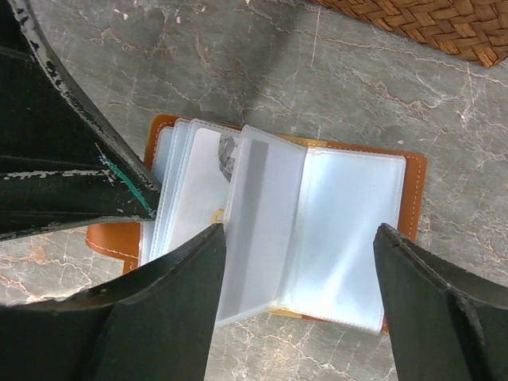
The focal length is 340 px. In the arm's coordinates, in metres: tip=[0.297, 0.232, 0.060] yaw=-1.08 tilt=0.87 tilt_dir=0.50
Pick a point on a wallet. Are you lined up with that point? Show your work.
Wallet: at (302, 194)
Going straight down, the gripper lands at: (301, 220)
Error right in the image ~ -0.001 m
Error up in the image ~ 0.014 m
Image right, in the arm's axes = (cos(yaw), sin(yaw)) = (cos(-1.08), sin(-1.08)) = (0.471, -0.882)
Image up, in the arm's axes = (-sin(yaw), cos(yaw)) = (0.882, 0.471)
Move = error right * image right + error up * image up = -0.001 * (0.471, -0.882) + 0.014 * (0.882, 0.471) = (0.012, 0.007) m
New position = tip + move = (0.297, 0.232) + (0.012, 0.007) = (0.309, 0.239) m
Distance to move = sqrt(0.012**2 + 0.007**2) = 0.014 m
Lined up (within 0.02 m)? 0.014 < 0.02, so yes
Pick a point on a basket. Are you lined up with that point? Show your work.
Basket: at (475, 29)
Going straight down, the gripper lands at: (301, 220)
Error right in the image ~ 0.083 m
Error up in the image ~ 0.093 m
Image right, in the arm's axes = (cos(yaw), sin(yaw)) = (cos(-1.08), sin(-1.08)) = (0.471, -0.882)
Image up, in the arm's axes = (-sin(yaw), cos(yaw)) = (0.882, 0.471)
Move = error right * image right + error up * image up = 0.083 * (0.471, -0.882) + 0.093 * (0.882, 0.471) = (0.121, -0.029) m
New position = tip + move = (0.297, 0.232) + (0.121, -0.029) = (0.418, 0.203) m
Distance to move = sqrt(0.121**2 + (-0.029)**2) = 0.124 m
Lined up (within 0.02 m)? 0.124 >= 0.02, so no
